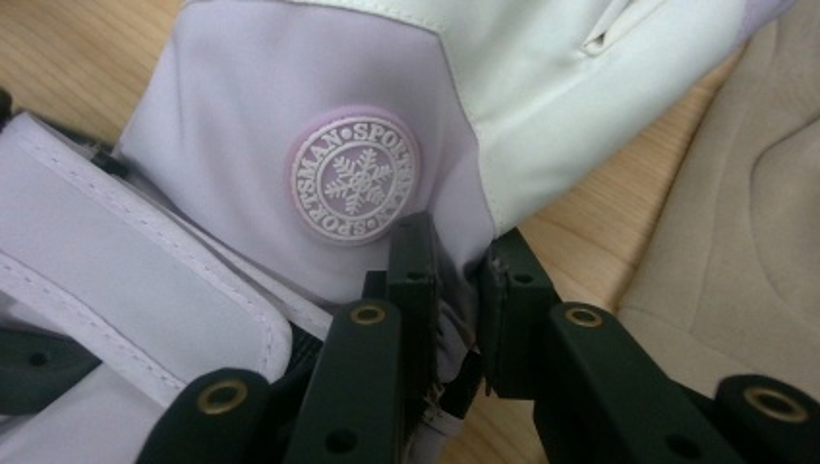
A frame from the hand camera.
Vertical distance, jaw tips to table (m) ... 0.022
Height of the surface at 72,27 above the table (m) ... 0.000
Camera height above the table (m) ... 0.129
